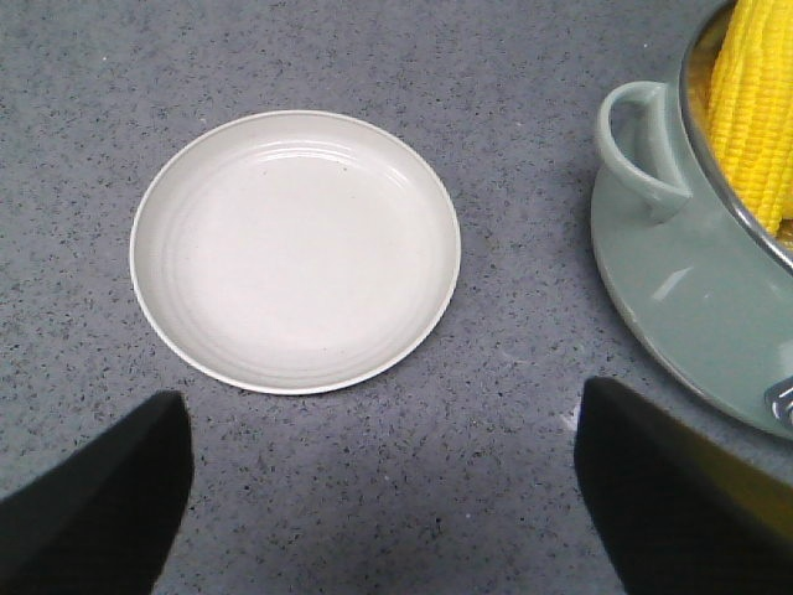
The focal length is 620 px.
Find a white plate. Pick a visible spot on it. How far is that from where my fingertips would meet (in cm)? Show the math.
Where the fingertips would meet: pixel (384, 426), depth ≈ 12.0 cm
White plate: pixel (295, 242), depth ≈ 39.2 cm
Ahead = object depth − fingertip depth = 39.2 − 12.0 = 27.2 cm
Right of the fingertips ≈ -5.6 cm
Down from the fingertips ≈ -4.9 cm
Distance = √(ahead² + right² + down²) = √(27.2² + (-5.6)² + (-4.9)²) = 28.2 cm
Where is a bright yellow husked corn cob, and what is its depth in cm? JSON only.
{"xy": [750, 104], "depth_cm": 30.4}
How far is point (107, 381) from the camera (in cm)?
35.0
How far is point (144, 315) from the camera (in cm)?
36.9
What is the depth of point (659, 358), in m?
0.351
